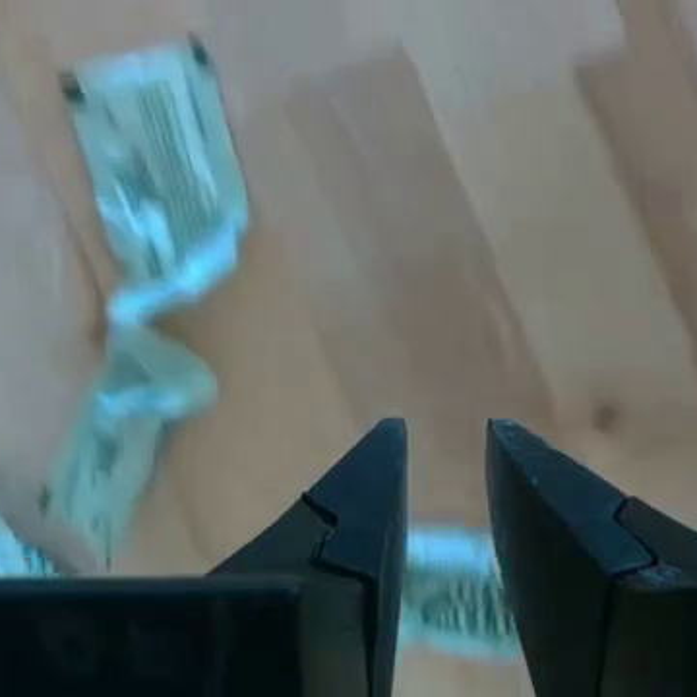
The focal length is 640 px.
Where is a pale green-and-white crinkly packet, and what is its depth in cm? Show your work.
Position in the image: (142, 95)
Edges: (137, 51), (187, 303)
Span in the image = √((187 - 137)² + (303 - 51)²) = 257 px
Physical span ≈ 5.7 cm
Depth = focal length · physical span / span in the image = 640 · 5.7 / 257 = 14.2 cm
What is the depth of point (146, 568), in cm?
15.5
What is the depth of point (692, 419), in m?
0.14
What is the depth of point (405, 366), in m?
0.14
